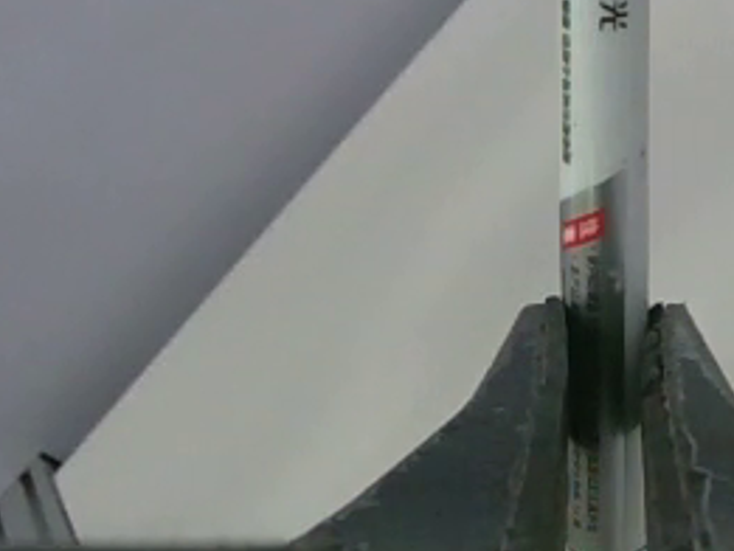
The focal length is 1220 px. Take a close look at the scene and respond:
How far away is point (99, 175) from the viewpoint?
0.82m

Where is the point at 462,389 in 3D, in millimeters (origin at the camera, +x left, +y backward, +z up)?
(-47, -578, -53)

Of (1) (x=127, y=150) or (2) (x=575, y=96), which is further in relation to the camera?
(1) (x=127, y=150)

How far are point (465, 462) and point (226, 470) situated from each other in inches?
23.77

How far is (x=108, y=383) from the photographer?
2.865ft

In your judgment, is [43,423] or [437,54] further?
[43,423]

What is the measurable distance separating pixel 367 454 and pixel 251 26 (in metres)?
0.34

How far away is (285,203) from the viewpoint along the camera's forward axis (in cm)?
87.8

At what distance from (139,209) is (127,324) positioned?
80 millimetres

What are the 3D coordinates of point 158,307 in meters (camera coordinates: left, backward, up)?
(0.134, -0.868, -0.020)

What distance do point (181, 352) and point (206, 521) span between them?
6.54 inches

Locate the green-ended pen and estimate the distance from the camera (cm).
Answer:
(606, 18), 12.4 cm

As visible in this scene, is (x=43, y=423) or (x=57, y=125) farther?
(x=43, y=423)

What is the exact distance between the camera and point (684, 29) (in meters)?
0.62

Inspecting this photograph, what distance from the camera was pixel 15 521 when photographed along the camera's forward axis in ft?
2.73

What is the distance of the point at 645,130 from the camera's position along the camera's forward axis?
5.11 inches

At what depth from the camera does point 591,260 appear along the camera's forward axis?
13.4 cm

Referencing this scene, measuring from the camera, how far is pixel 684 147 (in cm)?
56.2
